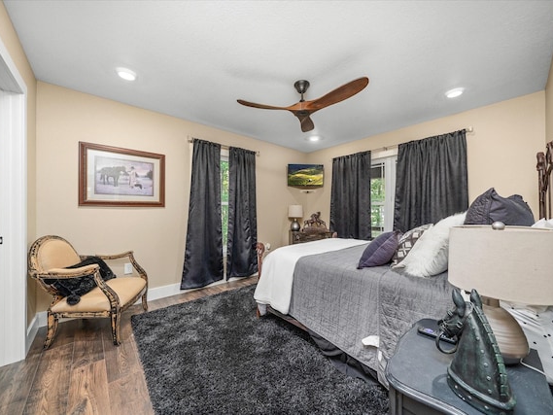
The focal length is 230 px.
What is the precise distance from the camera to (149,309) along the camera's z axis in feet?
9.12

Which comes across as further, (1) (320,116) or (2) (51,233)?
(1) (320,116)

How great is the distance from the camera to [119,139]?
9.43 feet

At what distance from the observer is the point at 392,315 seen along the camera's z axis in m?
1.41

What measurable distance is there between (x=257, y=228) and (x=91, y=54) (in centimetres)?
298

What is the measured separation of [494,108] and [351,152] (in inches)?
79.5

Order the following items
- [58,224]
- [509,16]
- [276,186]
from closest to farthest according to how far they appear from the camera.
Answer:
[509,16], [58,224], [276,186]

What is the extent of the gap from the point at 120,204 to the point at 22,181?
99 centimetres

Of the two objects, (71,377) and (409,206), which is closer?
(71,377)

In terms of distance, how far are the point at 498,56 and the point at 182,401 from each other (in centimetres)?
354

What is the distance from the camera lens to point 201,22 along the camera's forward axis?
1638mm

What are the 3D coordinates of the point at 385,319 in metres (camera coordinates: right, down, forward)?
(0.71, 0.72, 1.44)

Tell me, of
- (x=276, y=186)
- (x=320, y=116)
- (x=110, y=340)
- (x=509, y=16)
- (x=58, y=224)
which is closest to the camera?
(x=509, y=16)

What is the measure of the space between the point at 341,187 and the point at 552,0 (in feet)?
10.3

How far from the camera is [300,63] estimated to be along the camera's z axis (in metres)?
2.03

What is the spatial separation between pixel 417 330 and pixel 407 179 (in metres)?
2.88

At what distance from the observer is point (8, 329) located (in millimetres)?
1807

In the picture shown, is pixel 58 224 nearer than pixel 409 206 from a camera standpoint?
Yes

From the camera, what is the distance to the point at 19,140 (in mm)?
1892

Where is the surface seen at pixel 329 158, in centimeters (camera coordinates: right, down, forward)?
(113, -101, 467)

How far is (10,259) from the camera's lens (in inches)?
72.2

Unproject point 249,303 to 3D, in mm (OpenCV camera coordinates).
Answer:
(-332, 1210, 2865)

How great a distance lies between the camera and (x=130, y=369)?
5.69ft
